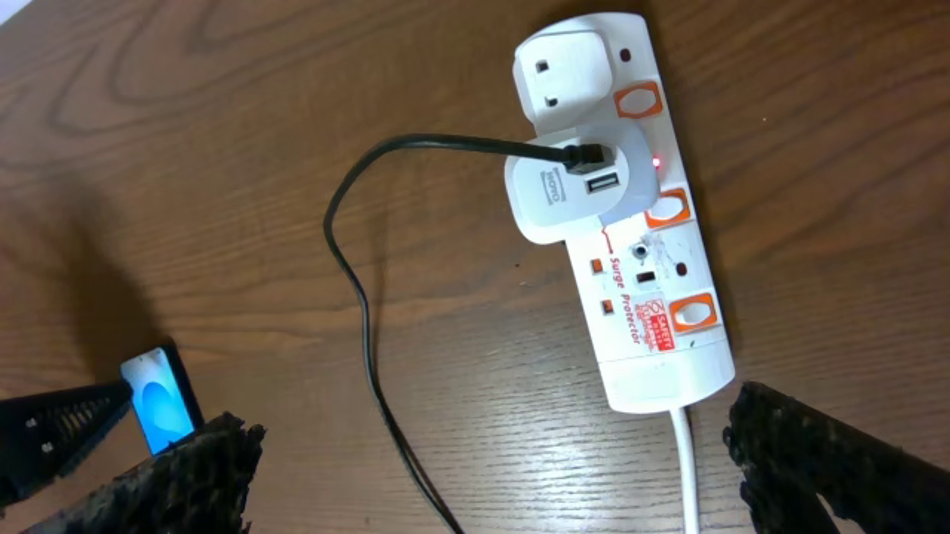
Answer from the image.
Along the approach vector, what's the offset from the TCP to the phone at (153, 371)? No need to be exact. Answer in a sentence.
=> The forward offset of the phone at (153, 371) from the gripper's fingertips along the tool axis is 0.27 m.
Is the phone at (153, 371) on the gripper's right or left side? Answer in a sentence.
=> Compared with the jaws, the phone at (153, 371) is off to the left.
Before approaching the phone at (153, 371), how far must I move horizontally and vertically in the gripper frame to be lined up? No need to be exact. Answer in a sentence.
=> To line the gripper up with the phone at (153, 371) in its own frame, it should move 0.28 m left and 0.19 m down.
